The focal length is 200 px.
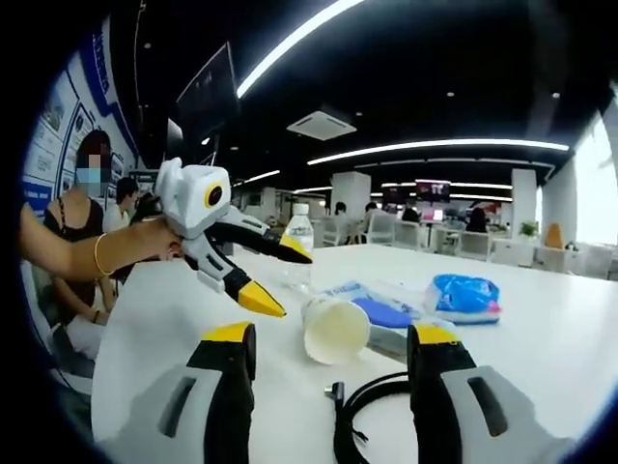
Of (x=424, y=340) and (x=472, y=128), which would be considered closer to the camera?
(x=424, y=340)

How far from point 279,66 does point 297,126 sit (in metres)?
1.531

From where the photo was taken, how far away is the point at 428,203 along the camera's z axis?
3631mm

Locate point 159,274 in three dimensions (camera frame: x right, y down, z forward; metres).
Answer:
(-0.441, 0.101, 0.399)

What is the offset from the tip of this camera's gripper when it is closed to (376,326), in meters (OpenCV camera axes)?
(0.049, 0.057, 0.105)

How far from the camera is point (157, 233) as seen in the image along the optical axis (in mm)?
195

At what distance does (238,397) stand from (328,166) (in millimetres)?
5616

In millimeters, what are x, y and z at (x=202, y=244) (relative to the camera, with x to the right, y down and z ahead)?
(-141, 10, 201)

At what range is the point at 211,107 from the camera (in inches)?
25.45

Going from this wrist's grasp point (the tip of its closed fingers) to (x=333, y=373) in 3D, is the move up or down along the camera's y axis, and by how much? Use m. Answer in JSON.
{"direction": "down", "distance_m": 0.090}

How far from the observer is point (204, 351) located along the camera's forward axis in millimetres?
69

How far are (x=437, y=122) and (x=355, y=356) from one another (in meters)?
4.369

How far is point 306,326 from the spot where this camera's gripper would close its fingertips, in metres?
0.088

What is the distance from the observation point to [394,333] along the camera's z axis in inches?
8.56

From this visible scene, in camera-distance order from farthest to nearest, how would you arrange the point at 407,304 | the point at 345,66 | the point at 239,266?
the point at 345,66 > the point at 239,266 > the point at 407,304

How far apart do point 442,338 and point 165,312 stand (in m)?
0.366

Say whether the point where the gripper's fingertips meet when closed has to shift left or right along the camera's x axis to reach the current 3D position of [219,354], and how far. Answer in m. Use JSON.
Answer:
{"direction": "left", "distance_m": 0.058}

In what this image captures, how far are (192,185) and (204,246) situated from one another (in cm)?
7.1

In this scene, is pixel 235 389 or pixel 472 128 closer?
pixel 235 389

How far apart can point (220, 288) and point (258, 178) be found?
5.797 meters

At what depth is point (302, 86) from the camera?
2588 mm

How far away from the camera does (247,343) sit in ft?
0.270

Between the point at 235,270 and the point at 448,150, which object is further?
the point at 448,150

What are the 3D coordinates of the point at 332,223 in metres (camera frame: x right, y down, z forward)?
(0.109, -0.243, 4.247)

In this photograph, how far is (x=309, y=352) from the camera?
191 millimetres

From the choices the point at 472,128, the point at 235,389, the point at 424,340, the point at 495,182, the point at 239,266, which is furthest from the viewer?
the point at 495,182

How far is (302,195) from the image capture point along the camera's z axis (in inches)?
218.03
